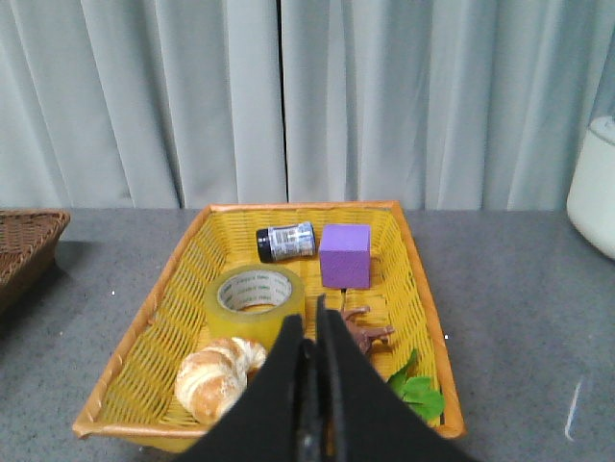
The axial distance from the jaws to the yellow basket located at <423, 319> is thirty centimetres.
